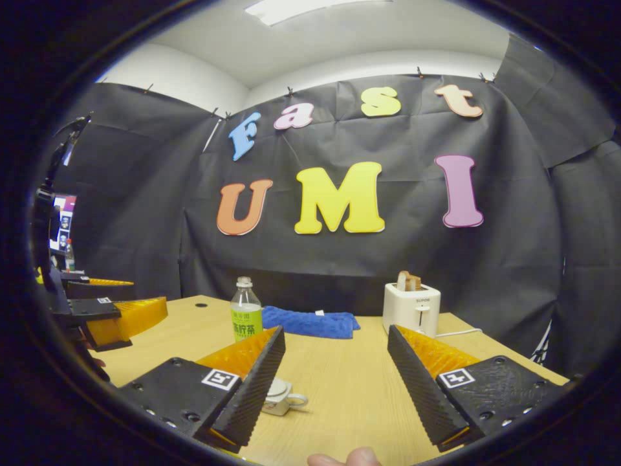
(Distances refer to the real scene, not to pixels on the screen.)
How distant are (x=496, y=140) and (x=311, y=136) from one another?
2.848 ft

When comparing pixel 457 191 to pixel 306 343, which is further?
pixel 457 191

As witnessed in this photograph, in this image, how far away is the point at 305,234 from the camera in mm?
820

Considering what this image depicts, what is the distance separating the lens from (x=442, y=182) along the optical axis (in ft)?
1.96

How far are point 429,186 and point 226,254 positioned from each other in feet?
3.08

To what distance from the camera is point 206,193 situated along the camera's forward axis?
111.4 centimetres

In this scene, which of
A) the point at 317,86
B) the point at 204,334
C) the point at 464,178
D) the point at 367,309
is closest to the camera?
the point at 204,334

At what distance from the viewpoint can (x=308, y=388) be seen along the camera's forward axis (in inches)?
10.76

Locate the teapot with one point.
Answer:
(277, 396)

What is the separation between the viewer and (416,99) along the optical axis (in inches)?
28.64

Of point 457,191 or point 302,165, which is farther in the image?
point 302,165

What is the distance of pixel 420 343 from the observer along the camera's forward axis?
9.6cm

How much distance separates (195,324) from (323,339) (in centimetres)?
42.4

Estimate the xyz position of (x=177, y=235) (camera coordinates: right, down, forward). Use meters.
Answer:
(-0.813, 0.009, 1.067)

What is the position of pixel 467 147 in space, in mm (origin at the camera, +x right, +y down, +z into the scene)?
(594, -391, 567)

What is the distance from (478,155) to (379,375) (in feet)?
2.84

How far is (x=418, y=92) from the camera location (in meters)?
0.73

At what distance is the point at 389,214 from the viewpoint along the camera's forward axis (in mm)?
690
